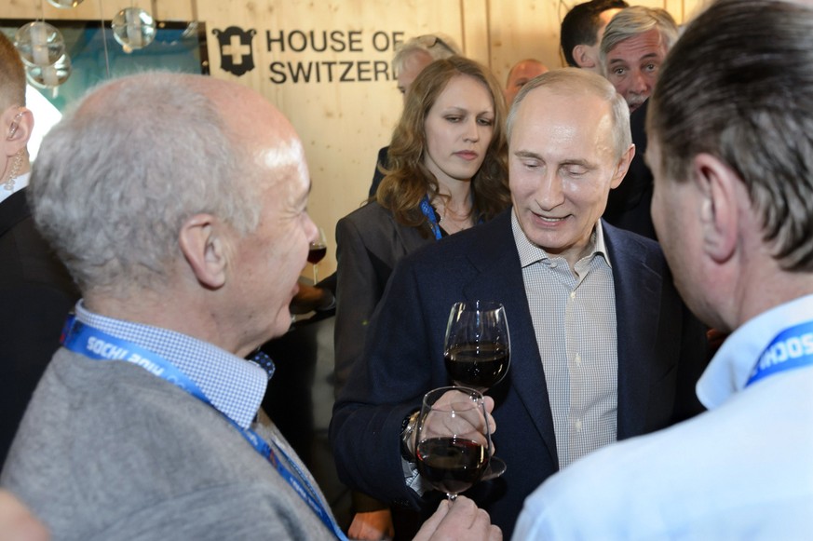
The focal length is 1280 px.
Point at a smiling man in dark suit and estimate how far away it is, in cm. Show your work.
Position in the image: (547, 310)
Edges: (420, 504), (625, 105)
Apparent span = sqrt((625 - 420)^2 + (504 - 105)^2) = 449 px
Actual span: about 59.9 cm
Distance from the camera = focal length * actual span / apparent span = 1280 * 59.9 / 449 = 170.8 cm
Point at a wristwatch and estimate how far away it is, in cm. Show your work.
Position in the image: (408, 436)
Edges: (405, 459), (413, 412)
Apparent span = sqrt((413 - 405)^2 + (459 - 412)^2) = 48 px
Actual span: about 5.9 cm
Distance from the camera = focal length * actual span / apparent span = 1280 * 5.9 / 48 = 157.3 cm
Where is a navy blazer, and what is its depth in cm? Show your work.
Position in the image: (522, 394)
Edges: (335, 405), (698, 321)
Apparent span = sqrt((698 - 335)^2 + (405 - 321)^2) = 373 px
Actual span: about 49.4 cm
Distance from the camera = focal length * actual span / apparent span = 1280 * 49.4 / 373 = 169.5 cm
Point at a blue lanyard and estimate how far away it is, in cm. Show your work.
Position in the image: (176, 377)
Edges: (70, 316), (344, 534)
Apparent span = sqrt((344 - 70)^2 + (534 - 316)^2) = 350 px
Actual span: about 32.5 cm
Distance from the camera = focal length * actual span / apparent span = 1280 * 32.5 / 350 = 118.9 cm
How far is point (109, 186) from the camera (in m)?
1.174
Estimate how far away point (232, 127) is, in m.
1.197
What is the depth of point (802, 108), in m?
1.044
